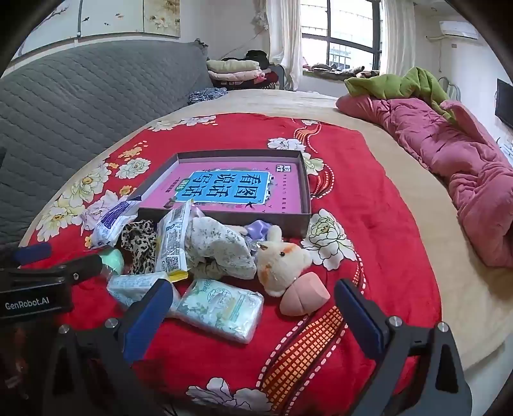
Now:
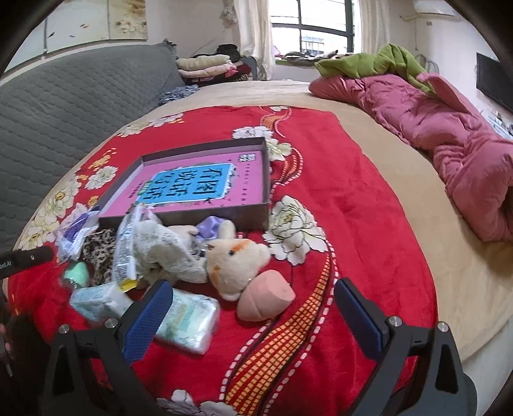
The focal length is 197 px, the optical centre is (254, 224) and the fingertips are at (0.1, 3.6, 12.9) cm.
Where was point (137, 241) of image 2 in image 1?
[193, 235]
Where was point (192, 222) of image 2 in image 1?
[239, 224]
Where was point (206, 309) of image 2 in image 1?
[254, 303]
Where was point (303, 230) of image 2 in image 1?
[337, 241]
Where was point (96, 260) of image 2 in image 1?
[137, 249]
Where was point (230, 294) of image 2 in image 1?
[276, 291]
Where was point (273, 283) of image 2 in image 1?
[315, 283]
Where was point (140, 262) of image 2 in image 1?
[192, 255]
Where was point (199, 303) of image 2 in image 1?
[247, 297]
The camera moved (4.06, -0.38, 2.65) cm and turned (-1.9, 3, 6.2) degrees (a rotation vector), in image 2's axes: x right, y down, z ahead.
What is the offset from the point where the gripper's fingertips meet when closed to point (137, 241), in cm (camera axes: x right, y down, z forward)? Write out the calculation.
In image 1: (193, 235)
Lens distortion: too large to triangulate
Depth by eye ≈ 16.1 cm
Right of the camera ≈ -11.0 cm
Down from the camera ≈ 1.6 cm
From the fingertips = (right, down, depth) − fingertips = (-11.0, 1.6, 16.1) − (0.1, 3.6, 12.9) = (-11.1, -2.0, 3.2) cm
Between the fingers? no
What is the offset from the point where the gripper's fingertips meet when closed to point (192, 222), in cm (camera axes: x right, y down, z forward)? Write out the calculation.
In image 1: (239, 224)
Lens distortion: small
With the camera's turn undone = (239, 224) rotated by (1.9, -3, -6.2) degrees = (228, 220)
Shift in x = 228 − 192 = 36 px
Pixels from centre = 228 − 254 = -26 px
Depth = (focal length × move right − pixels from centre × move ahead) ÷ shift = (197 × 4.06 − (-26) × 2.65) ÷ 36 = (799.82 − (-68.9)) ÷ 36 = 868.72 ÷ 36 = 24.1 cm
Right of the camera ≈ -7.9 cm
Down from the camera ≈ -0.1 cm
From the fingertips = (right, down, depth) − fingertips = (-7.9, -0.1, 24.1) − (0.1, 3.6, 12.9) = (-8.0, -3.7, 11.2) cm
Between the fingers? no
